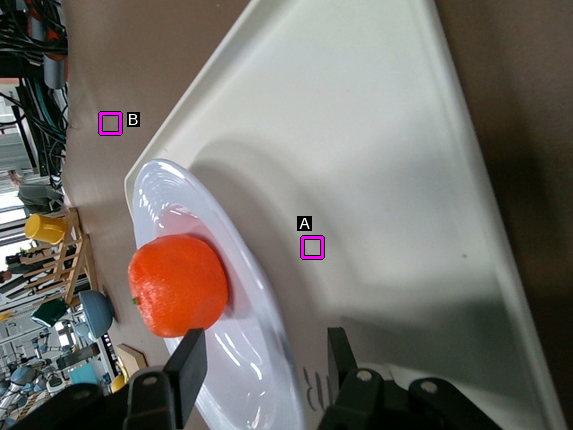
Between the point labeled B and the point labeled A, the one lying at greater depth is the point labeled B.
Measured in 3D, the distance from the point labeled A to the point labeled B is 36.5 centimetres.
